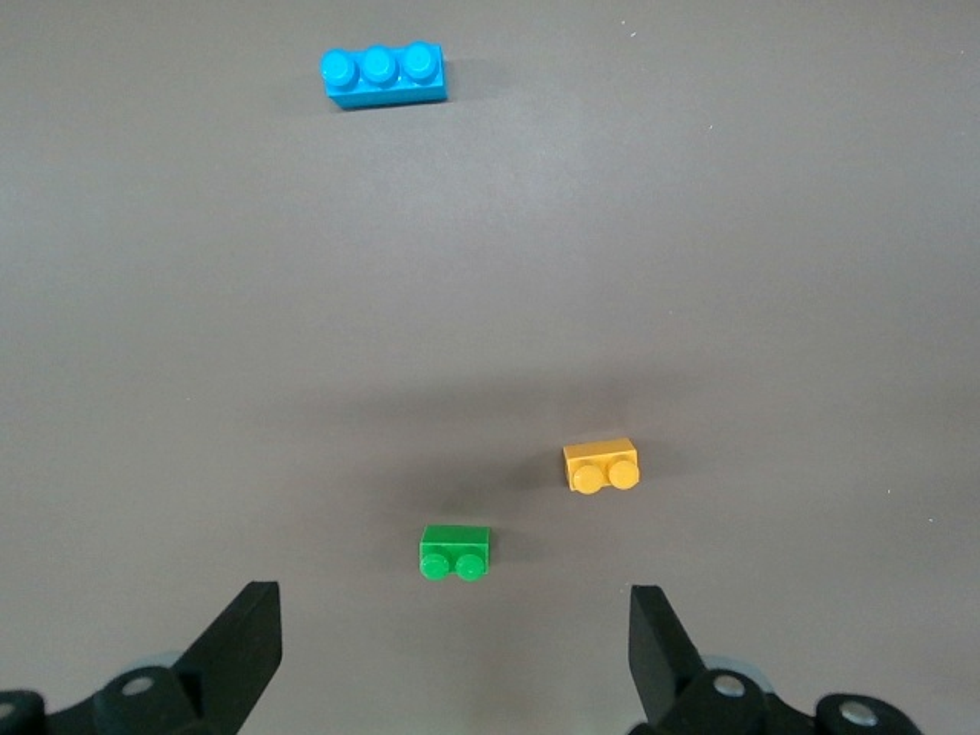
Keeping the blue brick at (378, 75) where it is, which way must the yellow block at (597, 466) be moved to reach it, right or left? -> Left
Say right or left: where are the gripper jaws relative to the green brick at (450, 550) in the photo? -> Right
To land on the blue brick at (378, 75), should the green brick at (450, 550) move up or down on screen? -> Up
